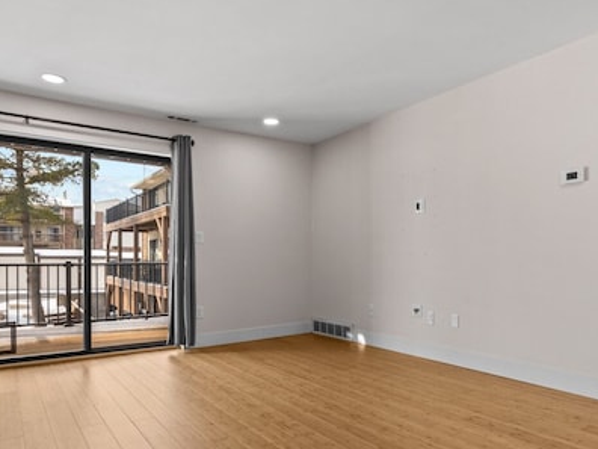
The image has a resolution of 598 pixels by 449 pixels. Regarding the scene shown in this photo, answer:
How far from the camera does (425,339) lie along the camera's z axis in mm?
4005

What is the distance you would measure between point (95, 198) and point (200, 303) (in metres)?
1.54

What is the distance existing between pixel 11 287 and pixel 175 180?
2.26m

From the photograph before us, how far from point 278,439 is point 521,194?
2602 millimetres

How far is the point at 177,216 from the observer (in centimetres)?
463

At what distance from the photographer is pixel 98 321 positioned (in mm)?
5460

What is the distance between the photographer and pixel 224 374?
357 centimetres

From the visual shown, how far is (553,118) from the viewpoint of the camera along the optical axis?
3.19 meters

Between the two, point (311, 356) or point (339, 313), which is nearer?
point (311, 356)

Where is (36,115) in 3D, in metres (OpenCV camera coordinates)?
(-2.42, -0.99, 4.12)

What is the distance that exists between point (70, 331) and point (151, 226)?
182 centimetres

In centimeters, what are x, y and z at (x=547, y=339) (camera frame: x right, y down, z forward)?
(188, 87, 307)

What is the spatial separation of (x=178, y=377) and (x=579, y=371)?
3076mm

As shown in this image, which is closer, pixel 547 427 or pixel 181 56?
pixel 547 427

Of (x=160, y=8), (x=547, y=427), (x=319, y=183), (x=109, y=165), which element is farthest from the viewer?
(x=319, y=183)

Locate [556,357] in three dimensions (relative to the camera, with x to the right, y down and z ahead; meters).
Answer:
(1.91, 0.99, 3.00)

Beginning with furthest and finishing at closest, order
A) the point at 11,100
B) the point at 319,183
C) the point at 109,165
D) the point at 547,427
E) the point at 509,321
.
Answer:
the point at 319,183, the point at 109,165, the point at 11,100, the point at 509,321, the point at 547,427

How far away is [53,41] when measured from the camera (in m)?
3.16

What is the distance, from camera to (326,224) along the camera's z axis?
5.45m

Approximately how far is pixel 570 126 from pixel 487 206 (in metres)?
0.83

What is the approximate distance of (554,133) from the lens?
3.17 meters

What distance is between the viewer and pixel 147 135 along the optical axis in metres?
4.66

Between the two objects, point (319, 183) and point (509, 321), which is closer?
point (509, 321)
